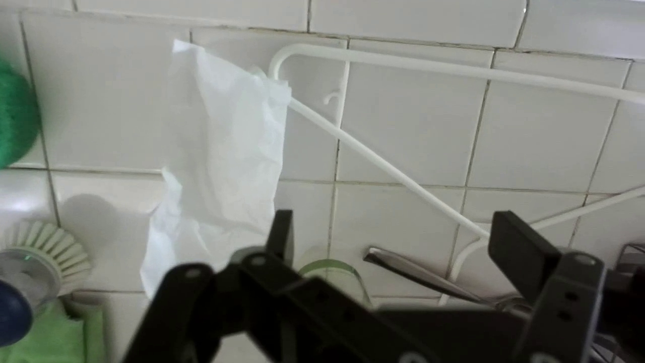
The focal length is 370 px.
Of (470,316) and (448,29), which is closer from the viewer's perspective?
(470,316)

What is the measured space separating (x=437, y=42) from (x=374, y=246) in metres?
0.174

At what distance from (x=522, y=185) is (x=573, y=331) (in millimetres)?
267

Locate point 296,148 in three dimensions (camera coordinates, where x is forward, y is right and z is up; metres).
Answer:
(0.292, -0.022, 0.027)

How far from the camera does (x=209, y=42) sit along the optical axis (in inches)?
10.25

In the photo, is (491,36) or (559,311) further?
(491,36)

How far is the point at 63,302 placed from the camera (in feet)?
1.021

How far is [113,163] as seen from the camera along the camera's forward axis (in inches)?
11.28

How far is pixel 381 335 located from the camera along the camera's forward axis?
76 mm

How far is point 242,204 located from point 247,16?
139 mm

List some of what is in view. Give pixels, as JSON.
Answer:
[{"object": "thin white hanger", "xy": [387, 166]}]

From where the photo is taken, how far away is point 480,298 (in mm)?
350

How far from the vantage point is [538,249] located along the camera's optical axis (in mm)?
126

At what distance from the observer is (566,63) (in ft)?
0.926

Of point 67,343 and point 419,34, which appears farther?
point 67,343

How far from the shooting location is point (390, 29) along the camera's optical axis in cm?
26.5

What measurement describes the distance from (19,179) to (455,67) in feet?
1.128

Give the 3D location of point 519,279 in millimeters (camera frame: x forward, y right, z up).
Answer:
(137, 73, -36)
